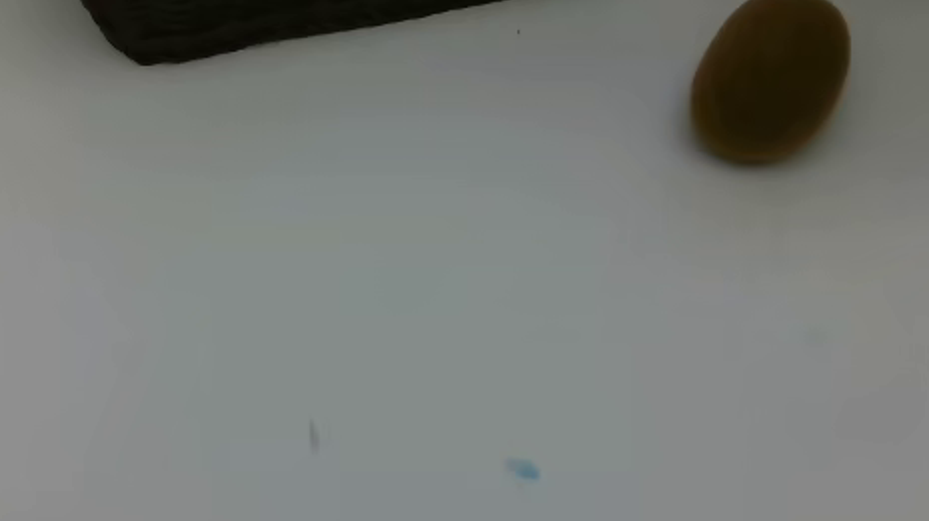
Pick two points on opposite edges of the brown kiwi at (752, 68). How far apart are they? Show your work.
True size ~ 5.3 cm
Endpoints: (709, 46), (832, 108)
Apparent size = sqrt((832 - 709)**2 + (108 - 46)**2) = 138 px
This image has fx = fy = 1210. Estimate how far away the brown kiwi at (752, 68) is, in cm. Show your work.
Depth = focal length * true size / apparent size = 1210 * 5.3 / 138 = 46.5 cm
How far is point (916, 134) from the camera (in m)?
0.51
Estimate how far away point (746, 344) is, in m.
0.44
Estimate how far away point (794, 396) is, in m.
0.43
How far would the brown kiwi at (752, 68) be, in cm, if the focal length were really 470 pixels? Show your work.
Depth = focal length * true size / apparent size = 470 * 5.3 / 138 = 18.1 cm
